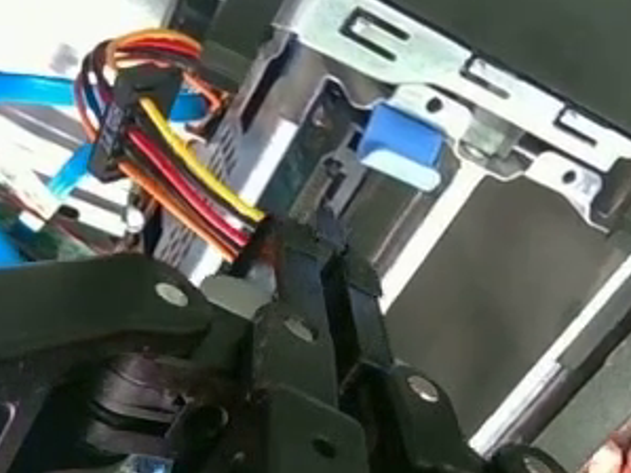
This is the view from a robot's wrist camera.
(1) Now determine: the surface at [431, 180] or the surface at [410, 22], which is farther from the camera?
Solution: That would be the surface at [431, 180].
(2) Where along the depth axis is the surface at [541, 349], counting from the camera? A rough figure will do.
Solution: Its depth is about 8 inches.
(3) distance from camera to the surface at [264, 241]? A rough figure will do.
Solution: Approximately 6 inches.
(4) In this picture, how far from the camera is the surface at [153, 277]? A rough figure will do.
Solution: Depth: 4 inches.
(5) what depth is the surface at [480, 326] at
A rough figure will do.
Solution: 10 inches, roughly.
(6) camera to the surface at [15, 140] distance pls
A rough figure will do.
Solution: 13 inches.
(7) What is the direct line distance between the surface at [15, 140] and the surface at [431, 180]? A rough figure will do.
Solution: Straight line: 8 inches.
